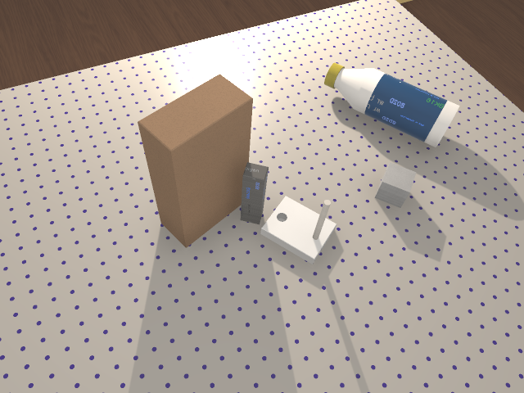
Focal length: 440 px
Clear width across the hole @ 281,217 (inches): 0.4
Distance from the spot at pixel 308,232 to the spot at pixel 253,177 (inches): 3.6
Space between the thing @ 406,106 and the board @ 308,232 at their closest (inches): 6.3
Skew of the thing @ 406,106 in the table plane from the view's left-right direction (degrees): 32
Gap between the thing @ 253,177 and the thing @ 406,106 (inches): 7.3
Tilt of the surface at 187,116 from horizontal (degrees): 0
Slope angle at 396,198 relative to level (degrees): 90
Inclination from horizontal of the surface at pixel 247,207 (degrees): 90
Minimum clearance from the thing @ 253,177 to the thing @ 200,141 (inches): 0.2
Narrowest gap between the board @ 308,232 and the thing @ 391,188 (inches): 2.6
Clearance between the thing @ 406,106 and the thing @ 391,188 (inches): 2.5
